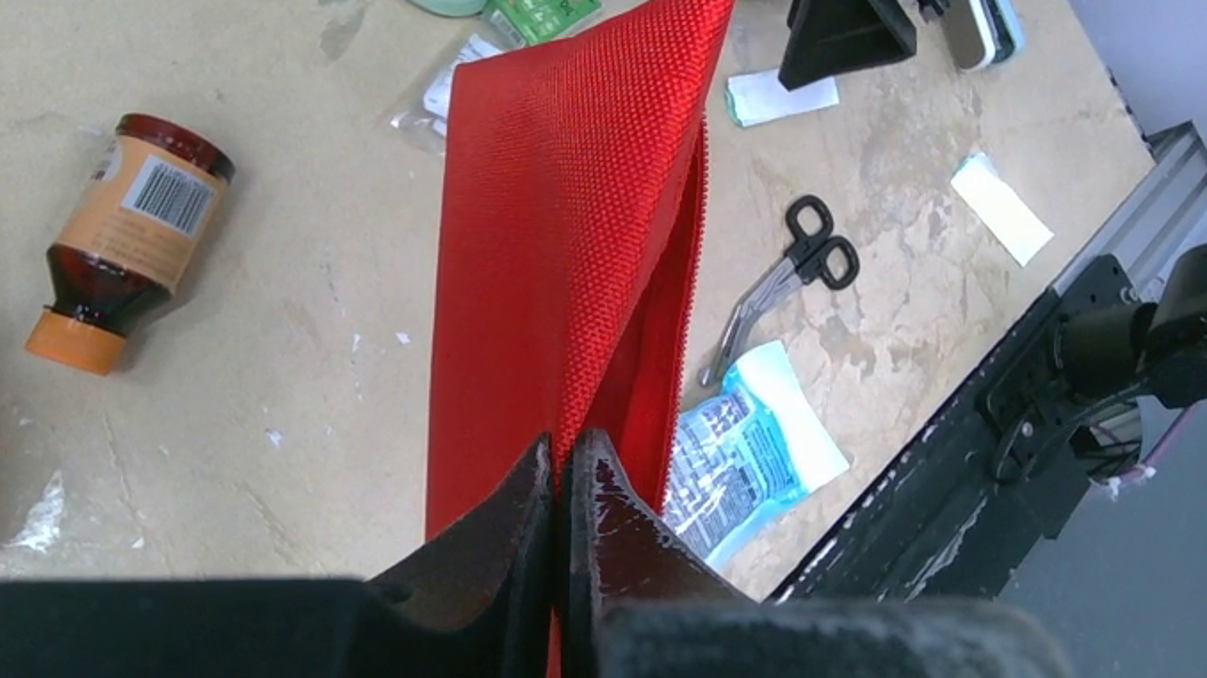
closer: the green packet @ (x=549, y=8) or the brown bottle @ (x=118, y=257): brown bottle
